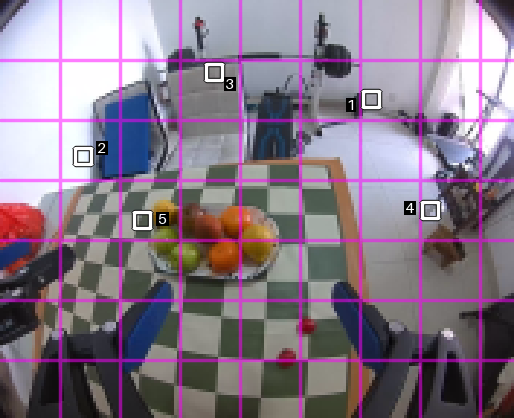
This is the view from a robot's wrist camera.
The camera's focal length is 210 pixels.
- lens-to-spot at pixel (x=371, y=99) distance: 196 cm
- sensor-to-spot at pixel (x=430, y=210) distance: 130 cm
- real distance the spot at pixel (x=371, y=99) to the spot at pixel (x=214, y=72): 198 cm
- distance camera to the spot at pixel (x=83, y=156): 85 cm
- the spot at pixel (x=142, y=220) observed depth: 47 cm
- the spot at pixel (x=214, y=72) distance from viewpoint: 86 cm
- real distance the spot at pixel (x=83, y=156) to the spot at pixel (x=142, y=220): 86 cm
